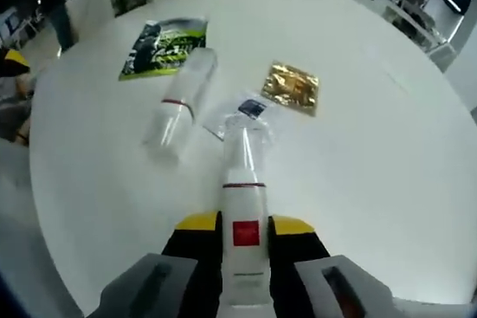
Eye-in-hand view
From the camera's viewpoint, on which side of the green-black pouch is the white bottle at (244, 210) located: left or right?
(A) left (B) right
(B)
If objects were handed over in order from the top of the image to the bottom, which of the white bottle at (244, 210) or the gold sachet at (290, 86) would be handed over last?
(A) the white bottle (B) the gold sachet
(A)
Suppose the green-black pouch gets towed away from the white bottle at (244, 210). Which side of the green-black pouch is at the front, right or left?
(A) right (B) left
(B)
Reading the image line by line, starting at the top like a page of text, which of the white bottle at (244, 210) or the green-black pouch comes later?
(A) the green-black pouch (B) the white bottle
(B)
